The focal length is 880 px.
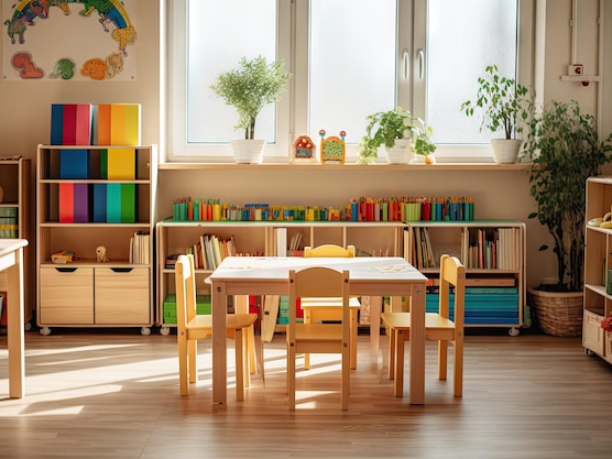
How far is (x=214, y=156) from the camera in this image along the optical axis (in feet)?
22.5

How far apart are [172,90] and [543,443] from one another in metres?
4.10

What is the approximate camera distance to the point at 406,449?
3.84 m

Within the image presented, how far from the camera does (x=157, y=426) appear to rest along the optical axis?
13.6 ft

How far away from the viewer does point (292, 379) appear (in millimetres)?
4445

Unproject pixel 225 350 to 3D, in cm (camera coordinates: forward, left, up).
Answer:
(452, 41, -62)

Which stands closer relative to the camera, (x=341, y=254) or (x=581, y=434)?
(x=581, y=434)

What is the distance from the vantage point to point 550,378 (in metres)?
5.16

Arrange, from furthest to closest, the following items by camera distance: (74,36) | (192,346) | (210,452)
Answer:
(74,36) > (192,346) > (210,452)

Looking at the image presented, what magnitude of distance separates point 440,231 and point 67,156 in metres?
2.82

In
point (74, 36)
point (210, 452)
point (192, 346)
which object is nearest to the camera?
point (210, 452)

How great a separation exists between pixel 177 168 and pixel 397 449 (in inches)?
133

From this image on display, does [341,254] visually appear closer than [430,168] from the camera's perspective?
Yes

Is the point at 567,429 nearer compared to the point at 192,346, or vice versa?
the point at 567,429

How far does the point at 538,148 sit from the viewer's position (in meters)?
6.47

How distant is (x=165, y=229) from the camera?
21.5 feet

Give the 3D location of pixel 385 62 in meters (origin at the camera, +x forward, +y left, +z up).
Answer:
(6.84, -0.62, 1.29)

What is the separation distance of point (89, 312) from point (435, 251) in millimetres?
2578

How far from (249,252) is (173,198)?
29.2 inches

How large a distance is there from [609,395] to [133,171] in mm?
3544

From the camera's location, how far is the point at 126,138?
21.0ft

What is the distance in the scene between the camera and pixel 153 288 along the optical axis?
6.46 meters

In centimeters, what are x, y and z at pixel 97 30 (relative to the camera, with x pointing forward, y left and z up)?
(657, 155, 148)
